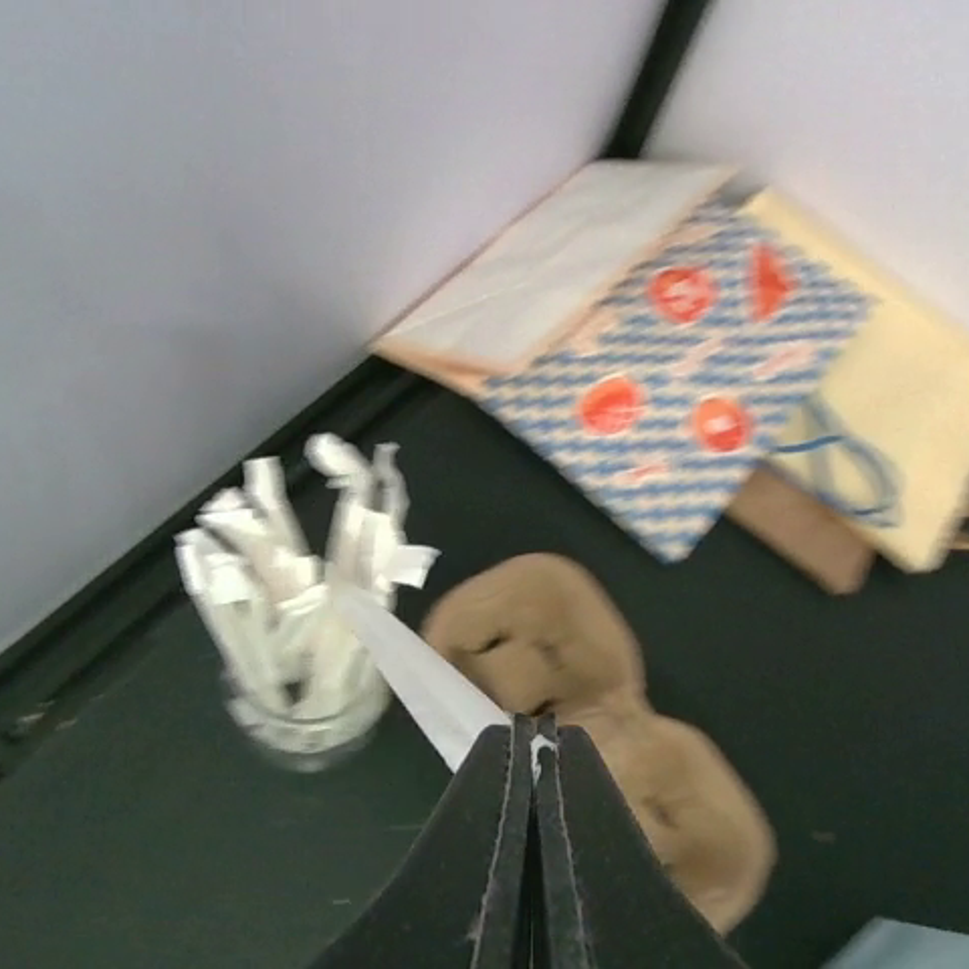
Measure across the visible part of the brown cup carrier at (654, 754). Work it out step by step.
Physical size ≈ 21.4 cm
Edges: (476, 576), (770, 870)
Apparent size = √((770 - 476)² + (870 - 576)²) = 416 px
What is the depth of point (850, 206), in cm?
62.6
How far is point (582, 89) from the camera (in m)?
0.571
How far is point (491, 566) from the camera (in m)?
0.495
